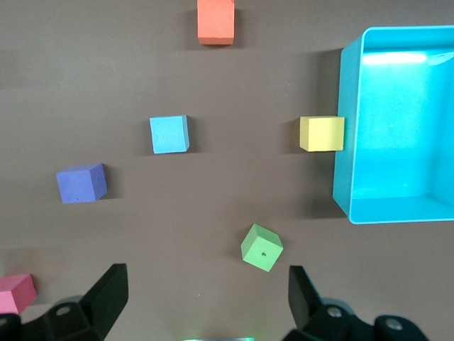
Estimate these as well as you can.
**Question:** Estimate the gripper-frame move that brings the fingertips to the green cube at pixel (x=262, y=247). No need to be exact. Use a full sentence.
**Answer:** Measured from the fingertips in the tool frame, the green cube at pixel (x=262, y=247) lies 3 in right, 5 in down and 14 in forward.

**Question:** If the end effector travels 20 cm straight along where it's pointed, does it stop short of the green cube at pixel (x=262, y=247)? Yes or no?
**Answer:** yes

